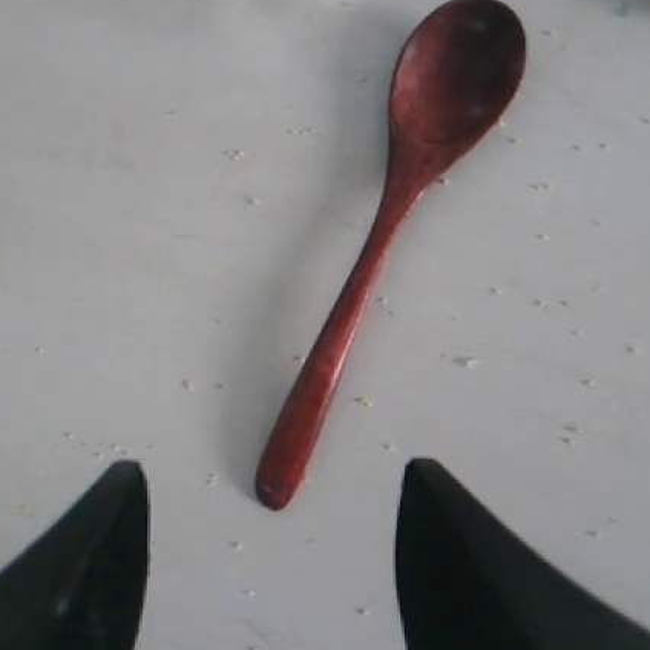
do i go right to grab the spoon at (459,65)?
yes
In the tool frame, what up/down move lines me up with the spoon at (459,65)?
up: 6.0 cm
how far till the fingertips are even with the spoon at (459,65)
17.2 cm
